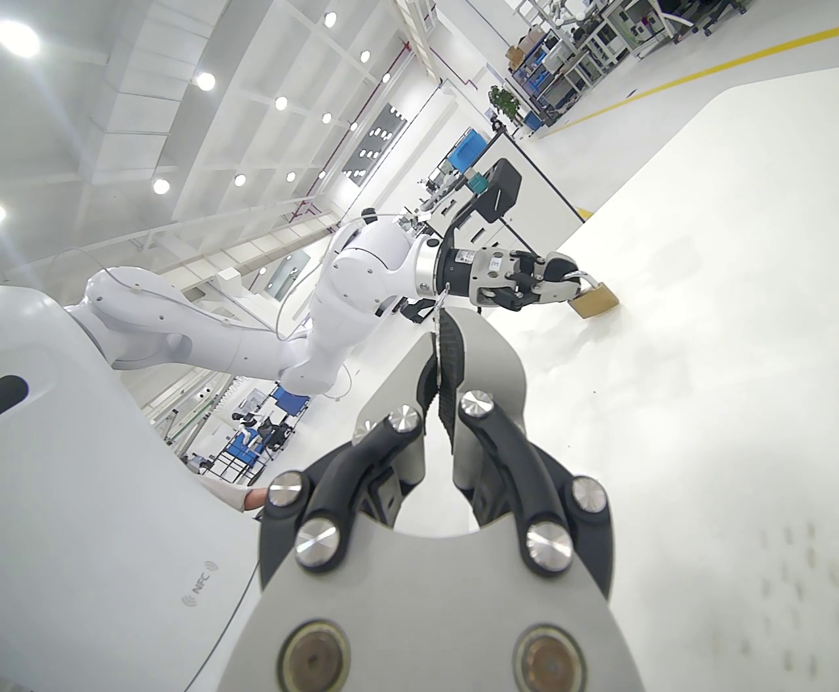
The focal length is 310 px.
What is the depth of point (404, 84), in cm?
538.7
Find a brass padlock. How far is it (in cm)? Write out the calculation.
Position in the image: (592, 301)
Edges: (573, 307), (599, 282)
Size in the image = √((599 − 573)² + (307 − 282)²) = 36 px
True size ≈ 3.9 cm
Depth = focal length × true size ÷ size in the image = 310 × 3.9 ÷ 36 = 33.6 cm
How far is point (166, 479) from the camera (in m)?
0.30
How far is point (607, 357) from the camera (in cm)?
30.9
